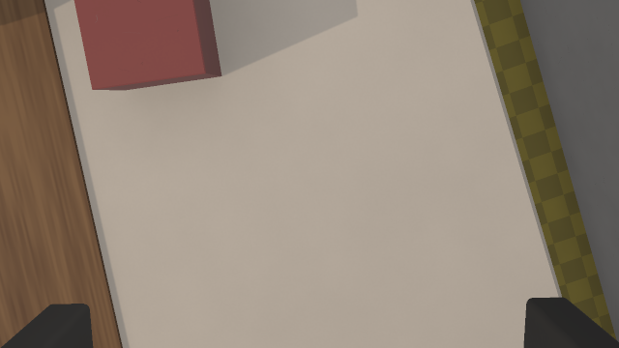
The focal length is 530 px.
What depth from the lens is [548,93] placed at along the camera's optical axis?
0.794 m

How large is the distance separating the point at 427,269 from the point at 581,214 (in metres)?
0.721

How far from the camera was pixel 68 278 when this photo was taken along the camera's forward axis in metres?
0.213

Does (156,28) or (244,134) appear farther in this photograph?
(244,134)

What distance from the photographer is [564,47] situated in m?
0.702

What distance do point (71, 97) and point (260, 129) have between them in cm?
7.4

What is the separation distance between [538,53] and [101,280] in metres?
0.743

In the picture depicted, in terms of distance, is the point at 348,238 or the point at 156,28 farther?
the point at 348,238

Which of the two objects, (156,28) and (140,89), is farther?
(140,89)

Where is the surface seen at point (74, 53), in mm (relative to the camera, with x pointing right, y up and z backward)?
(-89, 46, -201)

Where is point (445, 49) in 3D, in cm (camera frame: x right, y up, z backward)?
(5.2, 4.7, -20.1)

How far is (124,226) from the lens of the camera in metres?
0.211

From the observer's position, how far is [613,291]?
0.811 metres

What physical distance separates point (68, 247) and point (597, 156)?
70.3 centimetres

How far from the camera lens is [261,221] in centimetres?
21.1

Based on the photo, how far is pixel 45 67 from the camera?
20.0 centimetres

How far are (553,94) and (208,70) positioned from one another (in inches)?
28.56

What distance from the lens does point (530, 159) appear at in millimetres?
817

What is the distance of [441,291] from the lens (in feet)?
0.708

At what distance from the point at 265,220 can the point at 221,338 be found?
53mm

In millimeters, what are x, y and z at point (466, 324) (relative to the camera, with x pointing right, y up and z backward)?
(65, -62, -218)
